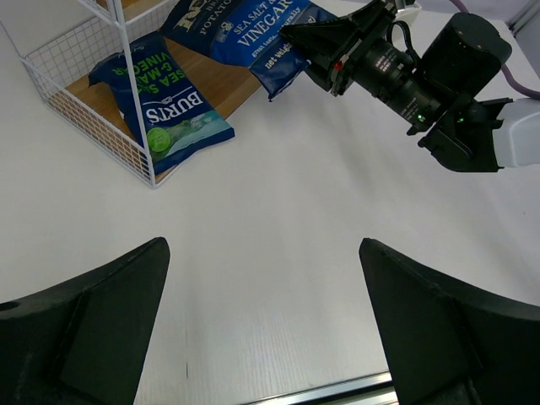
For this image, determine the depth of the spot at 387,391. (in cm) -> Its depth is about 39.2 centimetres.
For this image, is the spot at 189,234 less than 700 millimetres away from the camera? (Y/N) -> Y
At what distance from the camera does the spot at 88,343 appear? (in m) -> The spot at 88,343 sits about 0.083 metres away.
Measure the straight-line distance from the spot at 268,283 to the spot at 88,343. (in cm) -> That's roughly 33.9 centimetres.
